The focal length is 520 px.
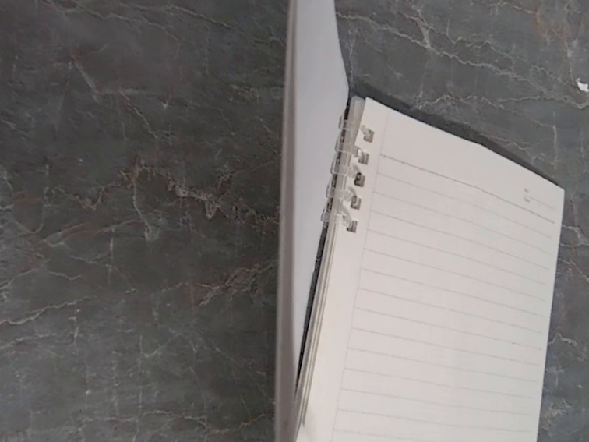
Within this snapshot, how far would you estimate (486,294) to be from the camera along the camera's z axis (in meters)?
0.271

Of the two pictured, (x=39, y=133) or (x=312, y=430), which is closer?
(x=39, y=133)

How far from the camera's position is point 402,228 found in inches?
9.68

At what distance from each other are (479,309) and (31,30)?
231 mm

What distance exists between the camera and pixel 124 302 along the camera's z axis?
189 mm

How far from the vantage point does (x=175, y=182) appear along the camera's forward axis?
0.200 m

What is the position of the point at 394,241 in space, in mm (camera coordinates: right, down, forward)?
(46, 9, 244)

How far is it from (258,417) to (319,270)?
0.063m

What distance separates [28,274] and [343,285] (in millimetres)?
126

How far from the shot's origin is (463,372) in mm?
264

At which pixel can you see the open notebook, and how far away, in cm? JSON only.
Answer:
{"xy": [437, 373], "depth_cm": 25.5}

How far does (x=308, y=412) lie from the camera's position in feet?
0.723

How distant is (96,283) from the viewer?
185 mm

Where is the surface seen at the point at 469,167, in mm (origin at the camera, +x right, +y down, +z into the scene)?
(88, -25, 269)

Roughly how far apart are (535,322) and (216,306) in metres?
0.183

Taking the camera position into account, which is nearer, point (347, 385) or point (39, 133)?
point (39, 133)

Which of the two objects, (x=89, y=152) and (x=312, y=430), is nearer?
(x=89, y=152)

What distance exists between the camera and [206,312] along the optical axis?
0.203m
